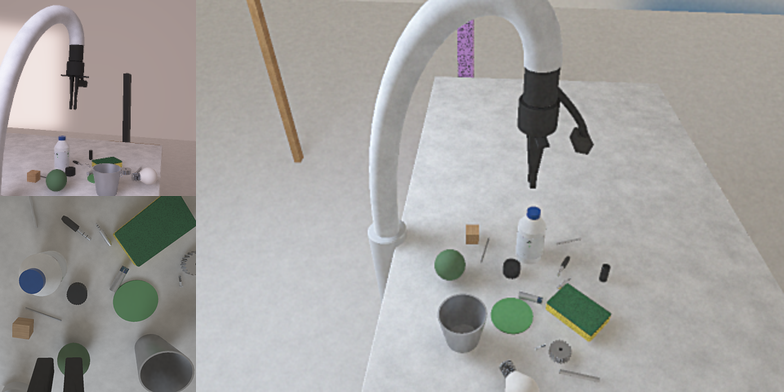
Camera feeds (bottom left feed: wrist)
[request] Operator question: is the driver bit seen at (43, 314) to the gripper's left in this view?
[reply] yes
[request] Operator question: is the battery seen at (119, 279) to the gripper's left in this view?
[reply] no
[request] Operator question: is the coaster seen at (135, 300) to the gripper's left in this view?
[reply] no
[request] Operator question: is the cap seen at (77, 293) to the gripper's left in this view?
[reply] no
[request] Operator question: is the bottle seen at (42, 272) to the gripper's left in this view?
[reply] yes
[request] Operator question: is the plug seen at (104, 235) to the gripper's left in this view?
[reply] no
